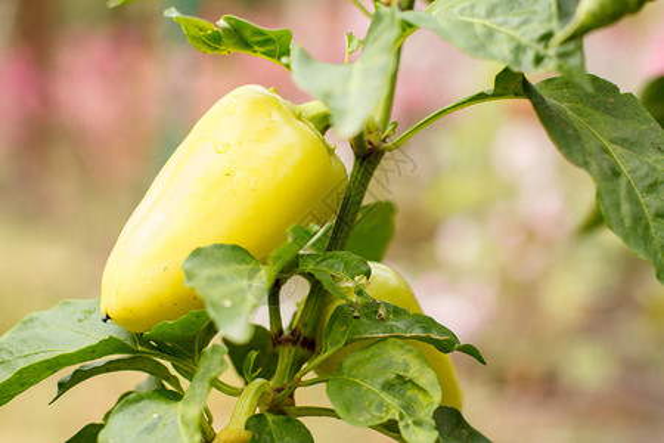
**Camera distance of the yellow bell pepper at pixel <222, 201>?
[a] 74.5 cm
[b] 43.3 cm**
b

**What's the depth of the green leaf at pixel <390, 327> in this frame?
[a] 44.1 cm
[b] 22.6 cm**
a

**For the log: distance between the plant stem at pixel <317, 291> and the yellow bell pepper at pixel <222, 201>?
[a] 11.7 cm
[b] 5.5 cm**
b

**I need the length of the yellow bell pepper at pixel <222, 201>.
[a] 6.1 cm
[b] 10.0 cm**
b

